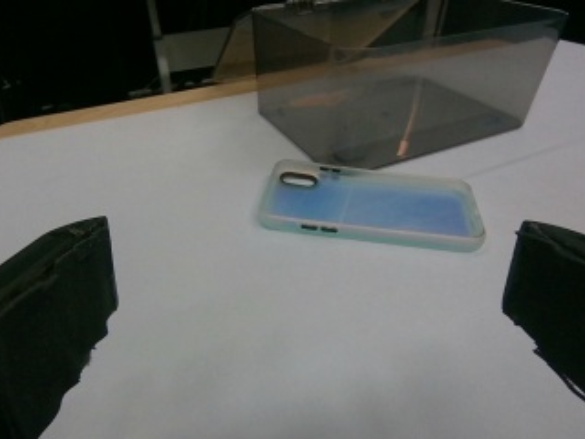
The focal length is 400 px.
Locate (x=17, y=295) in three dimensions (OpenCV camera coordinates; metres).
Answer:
(-0.042, 0.012, 0.059)

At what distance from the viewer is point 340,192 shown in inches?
11.77

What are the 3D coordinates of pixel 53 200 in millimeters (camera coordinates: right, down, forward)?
(-183, -15, 293)

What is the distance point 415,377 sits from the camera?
0.19 metres

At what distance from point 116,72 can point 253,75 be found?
1274 mm

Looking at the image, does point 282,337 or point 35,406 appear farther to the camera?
point 282,337

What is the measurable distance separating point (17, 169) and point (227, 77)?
0.889ft

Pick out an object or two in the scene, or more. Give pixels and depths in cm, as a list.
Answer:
- box (406, 77): 28.8 cm

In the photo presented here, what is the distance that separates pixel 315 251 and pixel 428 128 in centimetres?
15.6

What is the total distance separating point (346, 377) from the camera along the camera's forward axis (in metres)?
0.19

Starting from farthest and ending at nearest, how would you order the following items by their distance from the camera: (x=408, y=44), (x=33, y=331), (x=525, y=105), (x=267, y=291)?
(x=525, y=105) > (x=408, y=44) > (x=267, y=291) > (x=33, y=331)

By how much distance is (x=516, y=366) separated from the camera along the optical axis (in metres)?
0.19

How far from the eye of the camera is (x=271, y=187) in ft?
1.00

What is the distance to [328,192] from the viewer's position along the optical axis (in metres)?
0.30

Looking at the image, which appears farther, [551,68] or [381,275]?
[551,68]

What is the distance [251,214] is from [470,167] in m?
0.19

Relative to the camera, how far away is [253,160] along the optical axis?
0.34 meters

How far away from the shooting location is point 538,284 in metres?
0.08
